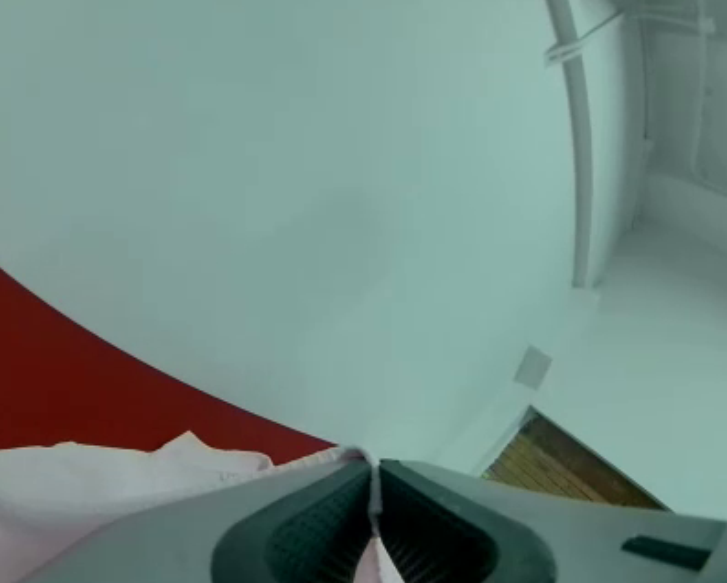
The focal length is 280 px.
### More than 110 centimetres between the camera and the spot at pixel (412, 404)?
no

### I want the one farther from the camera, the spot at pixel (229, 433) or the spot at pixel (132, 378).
the spot at pixel (229, 433)

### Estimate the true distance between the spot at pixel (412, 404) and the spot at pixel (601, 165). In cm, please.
124.9 centimetres

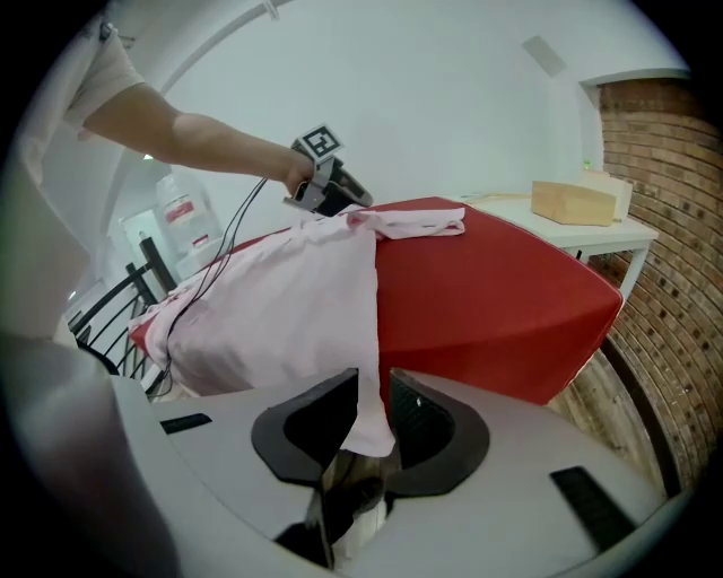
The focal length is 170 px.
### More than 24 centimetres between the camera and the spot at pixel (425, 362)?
no

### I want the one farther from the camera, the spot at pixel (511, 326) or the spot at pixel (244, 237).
the spot at pixel (244, 237)

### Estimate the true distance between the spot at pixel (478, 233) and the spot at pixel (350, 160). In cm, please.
68.7 centimetres

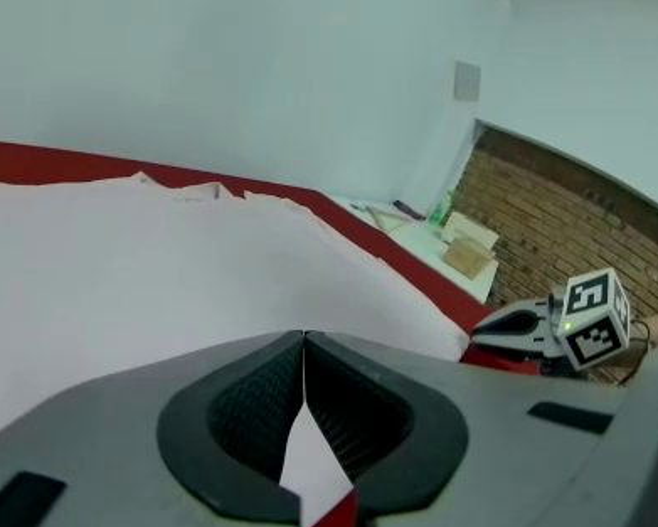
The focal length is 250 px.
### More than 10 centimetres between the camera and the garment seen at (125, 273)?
yes

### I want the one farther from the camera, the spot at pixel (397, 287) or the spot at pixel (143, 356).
the spot at pixel (397, 287)

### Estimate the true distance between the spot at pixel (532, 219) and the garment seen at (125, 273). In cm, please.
167.8 centimetres

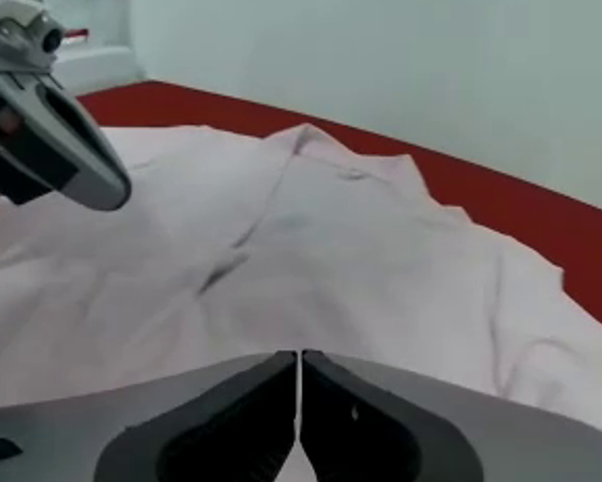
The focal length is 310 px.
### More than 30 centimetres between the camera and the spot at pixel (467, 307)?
no

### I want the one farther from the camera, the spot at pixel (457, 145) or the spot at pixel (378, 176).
the spot at pixel (457, 145)

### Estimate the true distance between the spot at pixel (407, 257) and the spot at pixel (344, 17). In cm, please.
42.3 centimetres

